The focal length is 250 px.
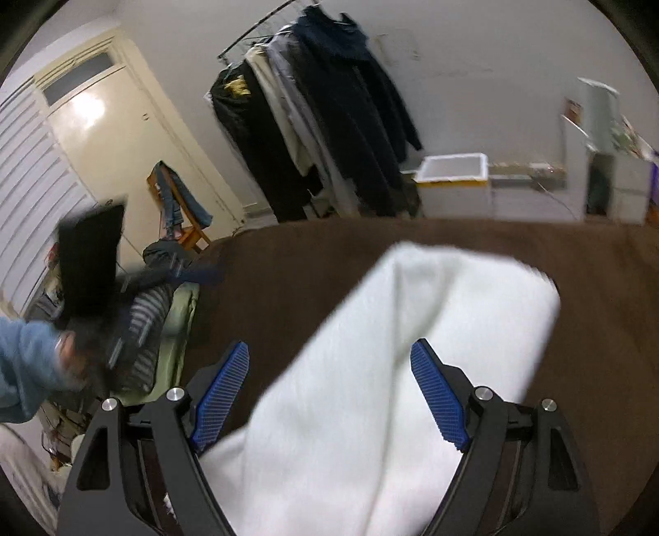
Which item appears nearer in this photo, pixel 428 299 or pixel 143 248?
pixel 428 299

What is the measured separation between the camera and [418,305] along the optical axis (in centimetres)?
30.8

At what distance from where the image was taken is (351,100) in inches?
26.48

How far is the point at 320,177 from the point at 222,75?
2.171 ft

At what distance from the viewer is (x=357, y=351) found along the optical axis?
307mm

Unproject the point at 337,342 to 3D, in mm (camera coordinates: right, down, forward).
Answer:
(12, 87, 324)

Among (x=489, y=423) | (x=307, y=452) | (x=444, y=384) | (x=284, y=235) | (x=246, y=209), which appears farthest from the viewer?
(x=246, y=209)

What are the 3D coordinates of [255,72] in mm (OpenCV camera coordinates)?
(-258, -719, 656)

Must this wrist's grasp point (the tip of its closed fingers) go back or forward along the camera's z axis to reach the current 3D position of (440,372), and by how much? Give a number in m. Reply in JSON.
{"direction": "back", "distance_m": 0.035}

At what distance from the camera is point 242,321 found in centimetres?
46.7

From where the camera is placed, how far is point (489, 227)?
0.35 meters

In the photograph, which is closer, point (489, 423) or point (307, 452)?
point (489, 423)

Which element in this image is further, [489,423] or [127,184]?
[127,184]

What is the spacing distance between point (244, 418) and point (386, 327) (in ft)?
0.84

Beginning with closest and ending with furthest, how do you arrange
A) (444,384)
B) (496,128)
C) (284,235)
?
1. (444,384)
2. (284,235)
3. (496,128)

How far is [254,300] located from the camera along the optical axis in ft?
1.62

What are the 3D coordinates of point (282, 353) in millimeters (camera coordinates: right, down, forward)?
(-73, 122, 385)

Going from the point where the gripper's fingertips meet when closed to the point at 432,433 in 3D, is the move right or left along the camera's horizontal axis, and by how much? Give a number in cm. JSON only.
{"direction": "right", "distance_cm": 10.7}

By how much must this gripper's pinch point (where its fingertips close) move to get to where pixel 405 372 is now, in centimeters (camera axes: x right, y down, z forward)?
(8.8, 7.4, 13.8)

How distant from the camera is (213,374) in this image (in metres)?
0.09

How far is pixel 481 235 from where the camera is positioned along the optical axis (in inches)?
13.83

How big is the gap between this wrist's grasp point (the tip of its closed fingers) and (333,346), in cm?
20.1

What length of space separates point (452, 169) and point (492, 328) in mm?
954

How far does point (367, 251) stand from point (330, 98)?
551 mm

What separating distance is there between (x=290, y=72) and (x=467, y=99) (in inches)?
29.35

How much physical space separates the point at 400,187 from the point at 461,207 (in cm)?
29.7

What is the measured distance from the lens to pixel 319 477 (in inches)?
8.82
